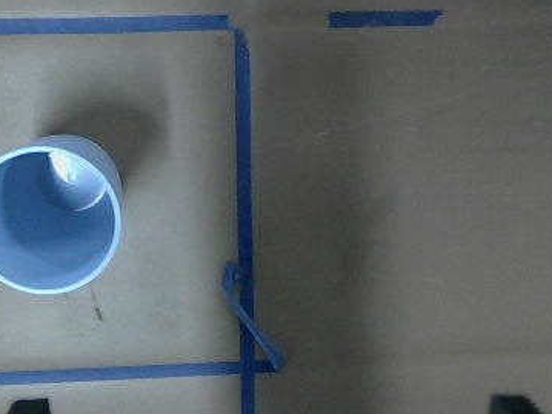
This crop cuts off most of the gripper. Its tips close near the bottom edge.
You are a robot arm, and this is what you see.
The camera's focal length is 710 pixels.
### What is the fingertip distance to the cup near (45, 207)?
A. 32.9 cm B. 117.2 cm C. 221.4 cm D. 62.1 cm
A

